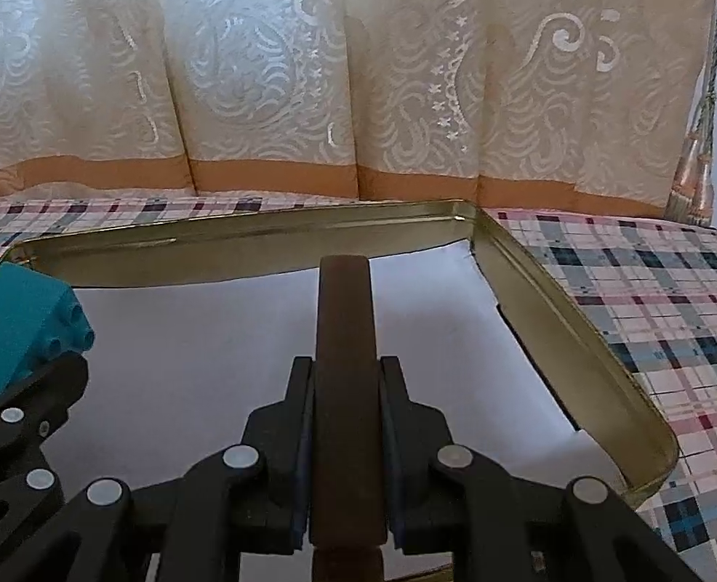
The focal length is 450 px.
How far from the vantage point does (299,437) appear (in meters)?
0.09

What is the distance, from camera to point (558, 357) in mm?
197

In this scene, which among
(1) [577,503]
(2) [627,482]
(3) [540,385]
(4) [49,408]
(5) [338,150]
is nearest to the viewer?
(1) [577,503]

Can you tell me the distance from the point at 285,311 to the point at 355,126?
0.18m

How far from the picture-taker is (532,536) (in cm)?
6.7

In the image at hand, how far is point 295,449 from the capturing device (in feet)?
0.28

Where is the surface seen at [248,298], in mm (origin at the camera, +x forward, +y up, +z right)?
(250, -5, -63)

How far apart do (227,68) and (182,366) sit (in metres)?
0.23

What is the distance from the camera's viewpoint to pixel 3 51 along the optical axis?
0.29m

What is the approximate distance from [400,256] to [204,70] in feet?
0.70

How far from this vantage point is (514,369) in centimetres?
21.4

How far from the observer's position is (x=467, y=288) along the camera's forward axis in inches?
10.19

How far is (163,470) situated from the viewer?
160 mm

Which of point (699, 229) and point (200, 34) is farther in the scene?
point (699, 229)

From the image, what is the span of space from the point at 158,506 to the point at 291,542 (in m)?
0.02

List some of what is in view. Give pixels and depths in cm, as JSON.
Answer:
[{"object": "dark brown flat bar", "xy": [345, 380], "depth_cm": 10.7}]

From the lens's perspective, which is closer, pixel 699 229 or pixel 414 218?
pixel 414 218

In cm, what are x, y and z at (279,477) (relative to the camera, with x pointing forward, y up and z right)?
(7.6, -3.4, -1.4)
